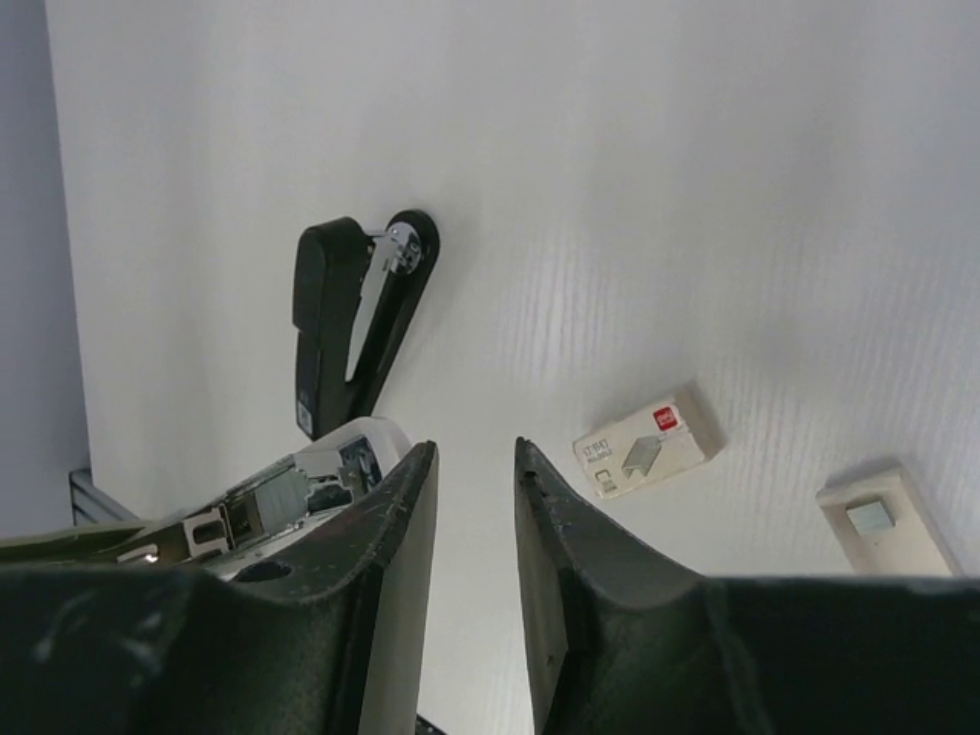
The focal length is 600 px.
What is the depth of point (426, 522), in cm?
12.0
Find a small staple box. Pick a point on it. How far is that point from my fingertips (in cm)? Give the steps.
Where the fingertips would meet: pixel (474, 454), depth ≈ 14.9 cm
Small staple box: pixel (668, 437), depth ≈ 24.5 cm
Forward = object depth - fingertip depth = 24.5 - 14.9 = 9.6 cm
Right of the fingertips ≈ 7.7 cm
Down from the fingertips ≈ 0.6 cm
Straight-line distance = √(forward² + right² + down²) = √(9.6² + 7.7² + 0.6²) = 12.3 cm
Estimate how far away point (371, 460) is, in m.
0.155
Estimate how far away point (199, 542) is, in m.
0.155
